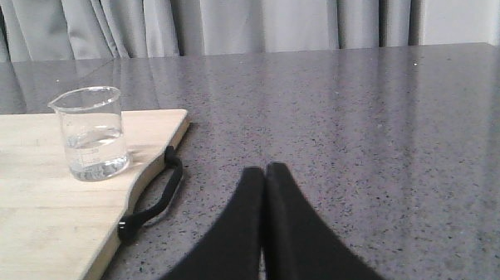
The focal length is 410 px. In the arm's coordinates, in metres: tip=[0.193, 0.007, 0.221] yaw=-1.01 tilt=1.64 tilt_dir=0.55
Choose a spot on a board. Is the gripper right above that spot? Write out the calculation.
Board: pixel (57, 226)
Going straight down, the gripper lands: below the image
Gap right in the image ≈ -0.141 m
Gap up in the image ≈ 0.120 m
Image right, in the arm's axes = (cos(yaw), sin(yaw)) = (cos(-1.01), sin(-1.01)) = (0.532, -0.847)
Image up, in the arm's axes = (-sin(yaw), cos(yaw)) = (0.847, 0.532)
Move = gap right × image right + gap up × image up = -0.141 × (0.532, -0.847) + 0.120 × (0.847, 0.532) = (0.027, 0.183) m
Target = tip + move = (0.193, 0.007) + (0.027, 0.183) = (0.220, 0.190) m
Length of the move = √(0.027² + 0.183²) = 0.185 m
Lined up (within 0.02 m)? 0.185 ≥ 0.02, so no
